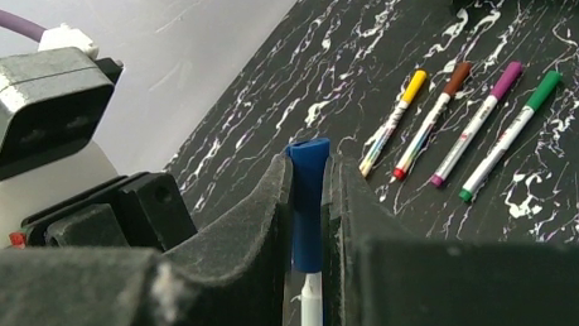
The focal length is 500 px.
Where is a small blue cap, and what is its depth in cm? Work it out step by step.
Pixel: (305, 212)
Edges: (307, 140), (307, 272)
Apparent size = 272 − 140 = 132 px
True size ≈ 4.2 cm
Distance = focal length × true size / apparent size = 500 × 4.2 / 132 = 15.9 cm
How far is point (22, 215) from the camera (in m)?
0.180
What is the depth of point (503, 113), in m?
0.456
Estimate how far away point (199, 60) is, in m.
0.834
